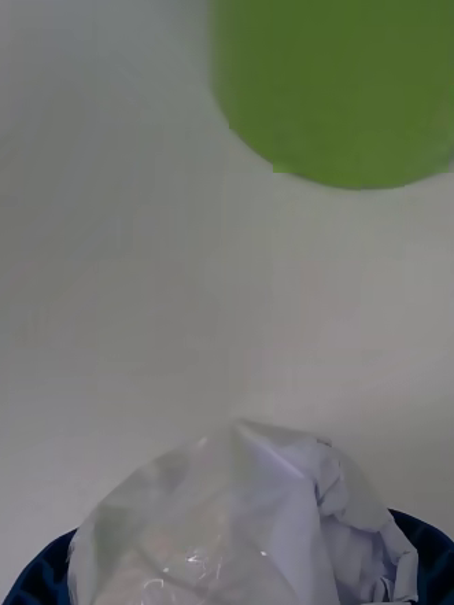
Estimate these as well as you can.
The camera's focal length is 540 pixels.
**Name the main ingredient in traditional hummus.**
Chickpeas

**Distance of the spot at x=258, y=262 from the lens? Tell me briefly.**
Roughly 10.0 inches.

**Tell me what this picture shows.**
A rounded green object sits at the top right of a plain pale surface, with crumpled clear and white plastic over something dark blue at the bottom.

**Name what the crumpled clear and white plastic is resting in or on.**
Something dark blue and rounded

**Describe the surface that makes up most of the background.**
It is a plain, smooth, off-white or light grey surface.

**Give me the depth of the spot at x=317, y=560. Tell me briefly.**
It's 3.4 inches away.

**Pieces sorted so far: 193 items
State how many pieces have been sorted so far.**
193 items

